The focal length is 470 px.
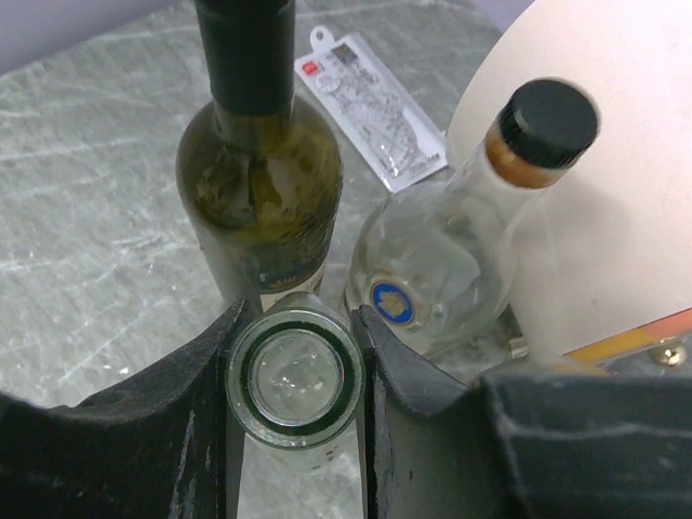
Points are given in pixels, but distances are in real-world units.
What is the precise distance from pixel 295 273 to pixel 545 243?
0.433 ft

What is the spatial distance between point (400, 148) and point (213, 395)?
37.9 cm

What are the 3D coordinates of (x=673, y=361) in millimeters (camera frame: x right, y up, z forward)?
(223, -70, 328)

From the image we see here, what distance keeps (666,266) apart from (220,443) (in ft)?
0.621

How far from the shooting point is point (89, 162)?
1.311 ft

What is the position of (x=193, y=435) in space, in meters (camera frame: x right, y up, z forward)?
(-0.025, -0.029, 0.076)

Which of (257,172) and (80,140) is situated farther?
(80,140)

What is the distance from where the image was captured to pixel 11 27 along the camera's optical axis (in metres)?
0.415

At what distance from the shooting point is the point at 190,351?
9.9cm

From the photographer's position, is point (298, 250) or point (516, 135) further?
point (298, 250)

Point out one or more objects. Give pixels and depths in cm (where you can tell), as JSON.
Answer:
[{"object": "black-capped bottle", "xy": [429, 269], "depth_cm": 21.8}, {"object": "clear wine bottle", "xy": [294, 378]}]

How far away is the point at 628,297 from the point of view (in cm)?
21.0

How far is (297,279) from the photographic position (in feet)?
0.814

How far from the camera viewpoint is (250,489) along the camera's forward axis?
0.322m

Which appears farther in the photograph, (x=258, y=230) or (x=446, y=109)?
(x=446, y=109)

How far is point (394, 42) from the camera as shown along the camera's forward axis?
1.612 ft

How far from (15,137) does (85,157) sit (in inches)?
2.64

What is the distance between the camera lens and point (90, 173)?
1.297ft
